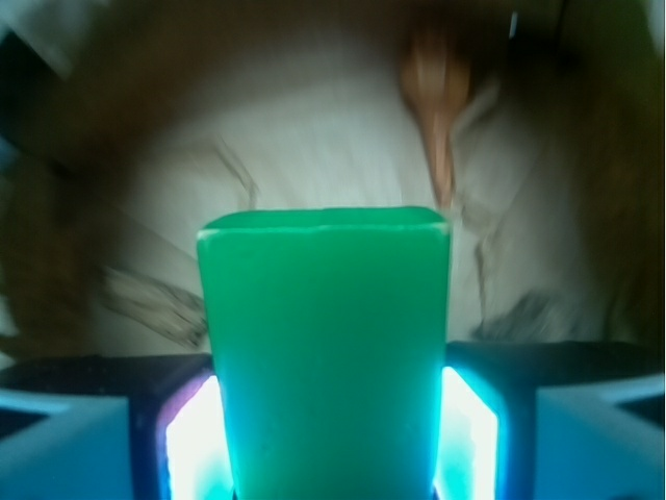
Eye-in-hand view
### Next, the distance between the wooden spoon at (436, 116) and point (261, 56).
approximately 89 millimetres

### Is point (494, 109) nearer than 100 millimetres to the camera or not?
no

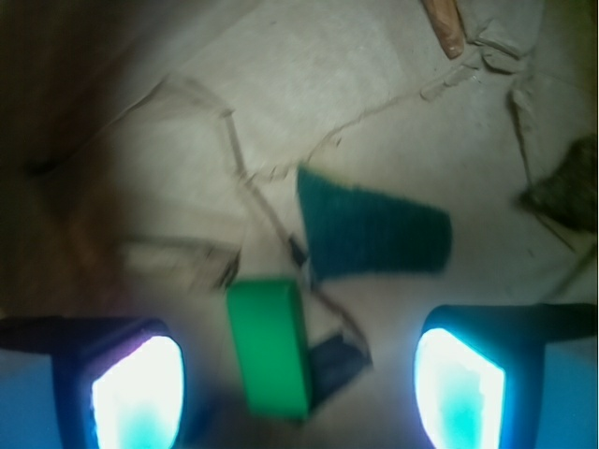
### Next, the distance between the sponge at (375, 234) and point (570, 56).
approximately 100 millimetres

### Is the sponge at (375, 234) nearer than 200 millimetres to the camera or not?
yes

